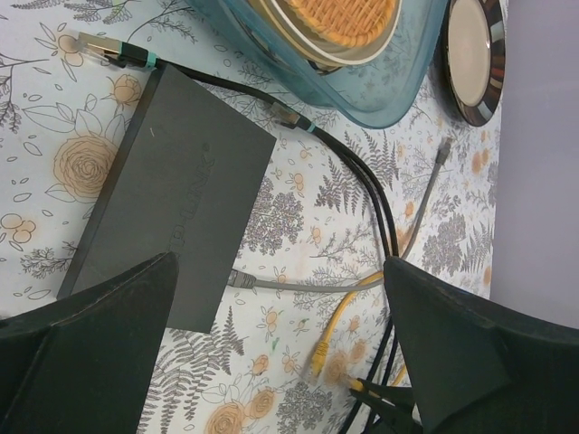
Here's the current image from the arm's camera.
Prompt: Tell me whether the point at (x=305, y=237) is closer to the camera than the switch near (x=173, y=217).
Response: no

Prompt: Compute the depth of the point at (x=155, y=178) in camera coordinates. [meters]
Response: approx. 0.221 meters

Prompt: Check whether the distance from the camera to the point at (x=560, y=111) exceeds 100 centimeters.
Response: no

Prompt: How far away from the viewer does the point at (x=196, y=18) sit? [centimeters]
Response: approx. 25.5 centimeters

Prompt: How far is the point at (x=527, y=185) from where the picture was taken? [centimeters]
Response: approx. 69.3 centimeters

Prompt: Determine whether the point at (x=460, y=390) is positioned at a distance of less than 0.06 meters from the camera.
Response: no

